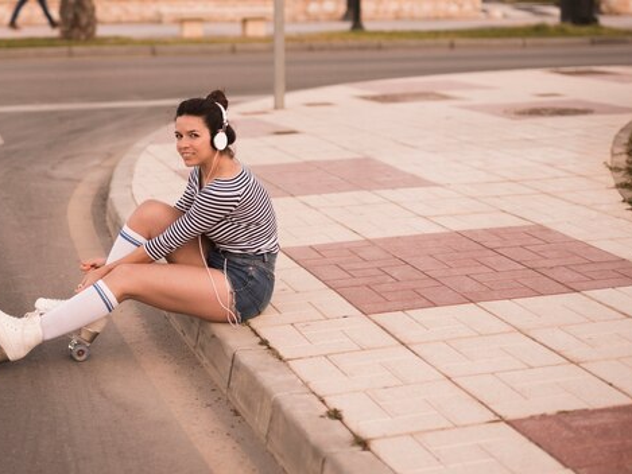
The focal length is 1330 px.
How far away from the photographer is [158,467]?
5.11 meters

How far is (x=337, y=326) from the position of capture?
634cm

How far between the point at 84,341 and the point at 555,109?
30.8ft

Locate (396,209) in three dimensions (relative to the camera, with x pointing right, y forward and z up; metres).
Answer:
(0.56, 9.19, 0.19)

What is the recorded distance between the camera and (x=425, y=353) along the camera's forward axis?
5890 mm

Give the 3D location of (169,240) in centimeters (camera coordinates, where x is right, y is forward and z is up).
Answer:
(-70, 632, -2)

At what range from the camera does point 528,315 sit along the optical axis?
6459mm

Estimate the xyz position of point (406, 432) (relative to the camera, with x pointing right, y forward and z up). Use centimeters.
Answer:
(33, 493, -72)

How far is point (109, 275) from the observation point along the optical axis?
6169mm

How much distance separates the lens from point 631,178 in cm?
1023

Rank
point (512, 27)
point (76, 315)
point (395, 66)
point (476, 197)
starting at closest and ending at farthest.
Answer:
point (76, 315) < point (476, 197) < point (395, 66) < point (512, 27)

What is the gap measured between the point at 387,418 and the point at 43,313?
1969mm

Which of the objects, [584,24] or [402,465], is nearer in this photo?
[402,465]

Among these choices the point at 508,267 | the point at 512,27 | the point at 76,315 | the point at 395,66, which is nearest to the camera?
the point at 76,315

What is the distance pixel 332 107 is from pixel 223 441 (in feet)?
33.8

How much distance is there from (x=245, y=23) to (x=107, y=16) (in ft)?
18.6

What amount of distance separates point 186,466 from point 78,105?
1162 cm

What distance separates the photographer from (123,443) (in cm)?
536

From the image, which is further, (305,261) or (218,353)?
(305,261)

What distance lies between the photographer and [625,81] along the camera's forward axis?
17900 mm

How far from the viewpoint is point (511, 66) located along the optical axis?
21261 mm

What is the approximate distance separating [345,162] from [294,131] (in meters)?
2.14

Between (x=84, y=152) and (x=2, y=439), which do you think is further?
(x=84, y=152)
